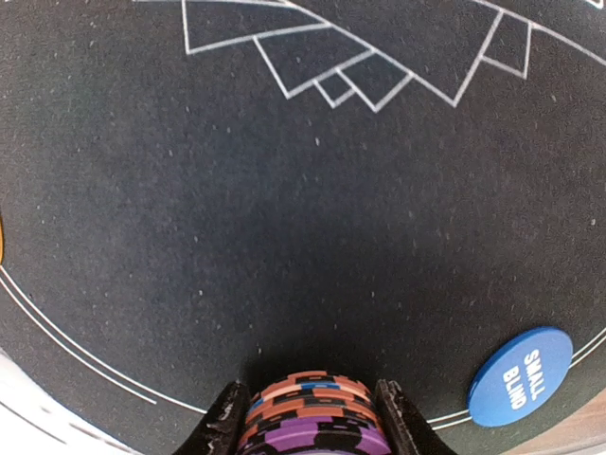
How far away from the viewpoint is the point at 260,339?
3.60 inches

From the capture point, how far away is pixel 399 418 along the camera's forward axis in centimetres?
6.5

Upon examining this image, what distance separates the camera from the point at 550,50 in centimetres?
6.6

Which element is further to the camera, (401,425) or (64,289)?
(64,289)

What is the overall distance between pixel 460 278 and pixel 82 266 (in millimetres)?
117

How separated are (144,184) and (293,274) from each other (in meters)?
0.047

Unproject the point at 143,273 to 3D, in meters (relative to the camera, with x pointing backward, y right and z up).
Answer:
(-0.086, -0.049, -0.014)

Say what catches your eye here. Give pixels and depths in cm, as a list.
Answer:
- blue button (519, 375): 9.2 cm

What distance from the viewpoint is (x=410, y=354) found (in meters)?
0.093

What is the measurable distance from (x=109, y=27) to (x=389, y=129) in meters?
0.083

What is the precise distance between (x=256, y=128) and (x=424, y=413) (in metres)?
0.112

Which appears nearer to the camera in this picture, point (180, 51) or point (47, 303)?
point (180, 51)

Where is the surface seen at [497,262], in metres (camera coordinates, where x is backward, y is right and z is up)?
(-0.084, 0.057, -0.011)

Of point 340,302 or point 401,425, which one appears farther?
point 340,302

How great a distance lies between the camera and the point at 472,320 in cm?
8.9

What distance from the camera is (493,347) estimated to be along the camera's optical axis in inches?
3.64

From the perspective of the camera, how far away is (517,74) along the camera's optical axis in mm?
69

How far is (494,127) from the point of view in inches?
2.90
